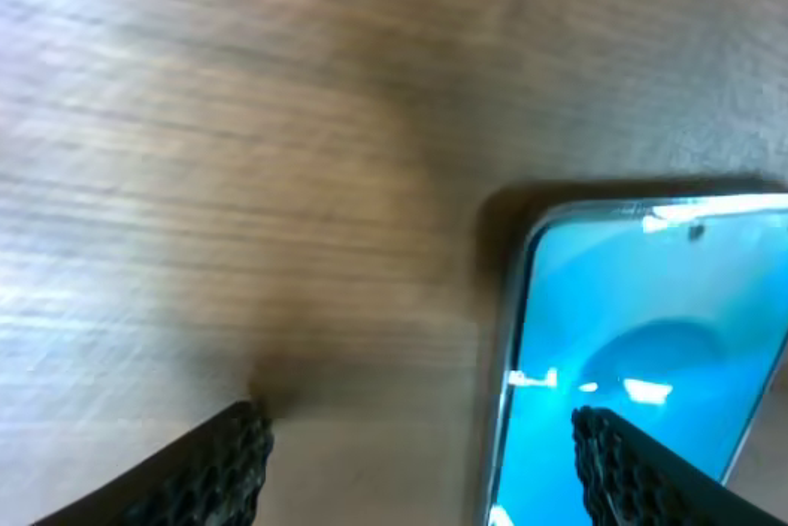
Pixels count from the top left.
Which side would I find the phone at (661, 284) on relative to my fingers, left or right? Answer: Pretty sure it's right.
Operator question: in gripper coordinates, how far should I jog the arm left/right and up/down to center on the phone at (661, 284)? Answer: You'd move 4.7 centimeters to the right and 2.5 centimeters up.
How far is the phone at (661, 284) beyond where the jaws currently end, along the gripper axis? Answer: 1.4 centimeters from the fingertips.
